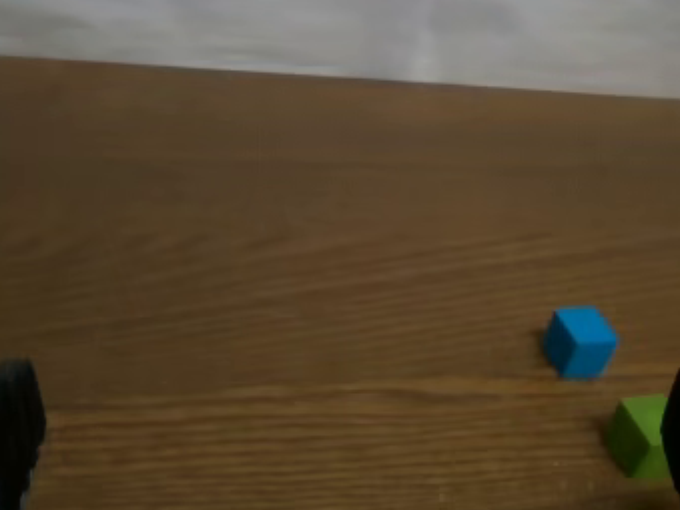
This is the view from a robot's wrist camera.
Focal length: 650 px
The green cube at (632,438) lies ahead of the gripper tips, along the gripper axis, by 5.9 in.
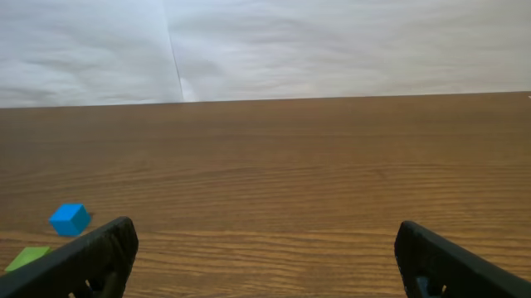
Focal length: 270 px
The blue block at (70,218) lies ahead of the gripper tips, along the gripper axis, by 6.3 in.
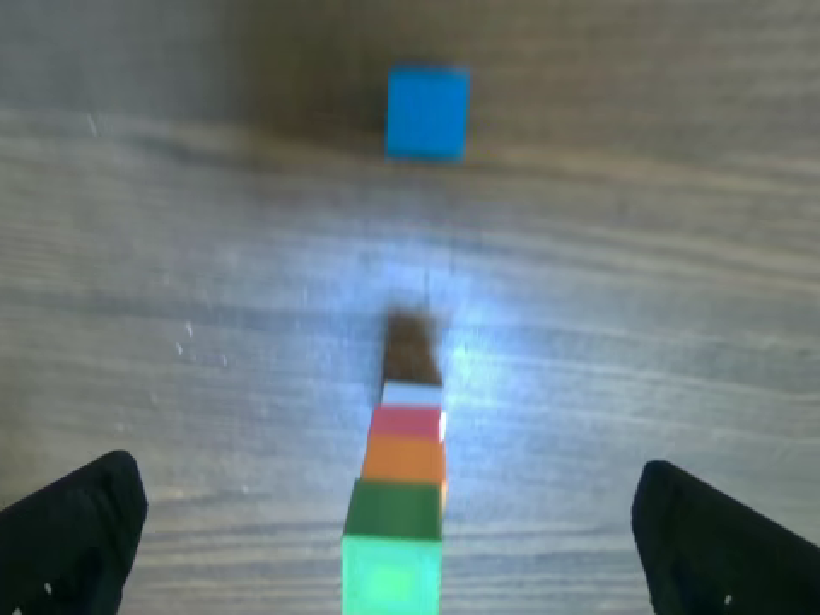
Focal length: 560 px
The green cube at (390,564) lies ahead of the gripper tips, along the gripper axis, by 0.9 in.
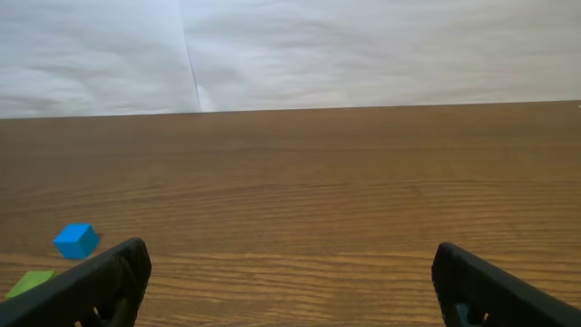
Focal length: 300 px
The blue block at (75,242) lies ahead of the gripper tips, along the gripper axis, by 6.2 in.
